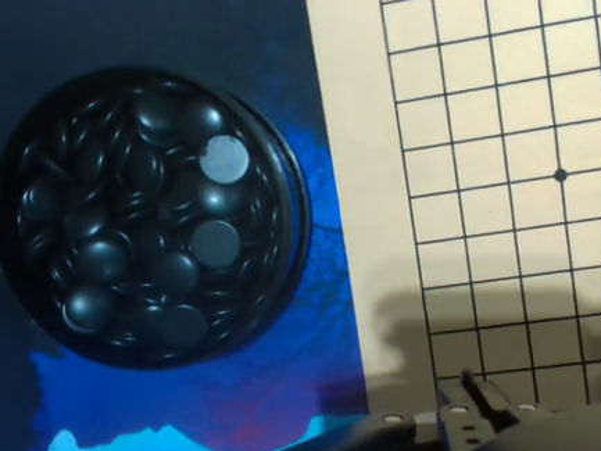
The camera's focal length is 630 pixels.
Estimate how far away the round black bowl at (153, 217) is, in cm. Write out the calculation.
True size ≈ 12.7 cm
Edge pixels: (151, 70), (151, 367)
Apparent size = 367 - 70 = 297 px
Distance = focal length * true size / apparent size = 630 * 12.7 / 297 = 26.9 cm
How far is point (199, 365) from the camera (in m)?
0.321
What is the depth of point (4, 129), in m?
0.317
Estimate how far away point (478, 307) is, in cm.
30.5
